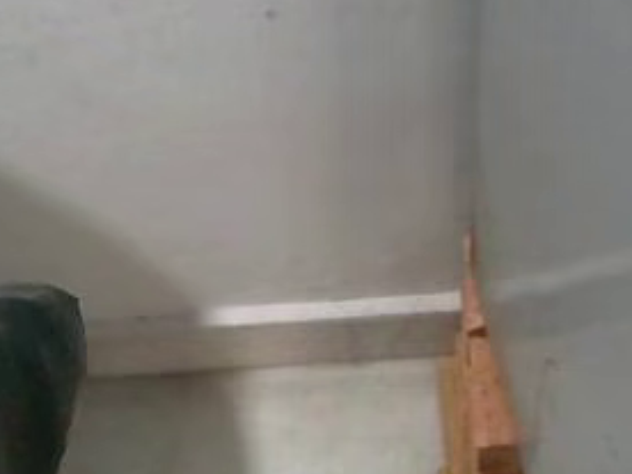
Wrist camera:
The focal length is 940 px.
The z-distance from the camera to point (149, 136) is 704mm.
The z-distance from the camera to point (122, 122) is 694mm.
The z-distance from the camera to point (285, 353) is 900mm.
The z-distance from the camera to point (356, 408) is 887mm.
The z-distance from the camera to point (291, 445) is 872mm.
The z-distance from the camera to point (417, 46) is 643mm.
